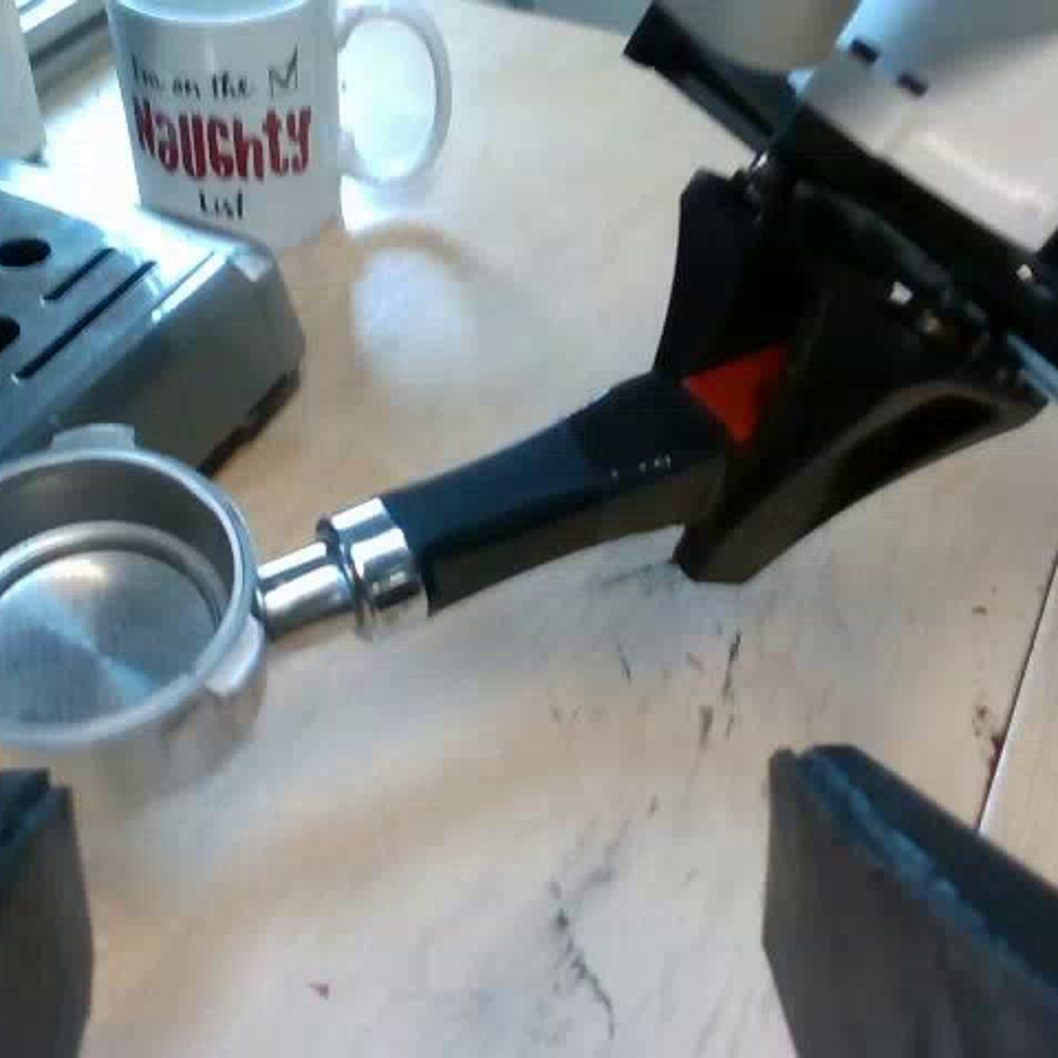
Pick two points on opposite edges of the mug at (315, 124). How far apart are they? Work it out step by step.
Physical size ≈ 12.1 cm
Edge pixels: (128, 124), (448, 124)
Apparent size = 448 − 128 = 320 px
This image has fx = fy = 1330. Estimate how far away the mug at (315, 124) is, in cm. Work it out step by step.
Depth = focal length × physical size / apparent size = 1330 × 12.1 / 320 = 50.3 cm
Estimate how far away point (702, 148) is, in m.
0.57
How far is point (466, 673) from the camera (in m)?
0.37
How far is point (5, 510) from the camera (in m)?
0.23
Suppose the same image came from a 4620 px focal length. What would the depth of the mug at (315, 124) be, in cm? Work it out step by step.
Depth = focal length × physical size / apparent size = 4620 × 12.1 / 320 = 174.7 cm
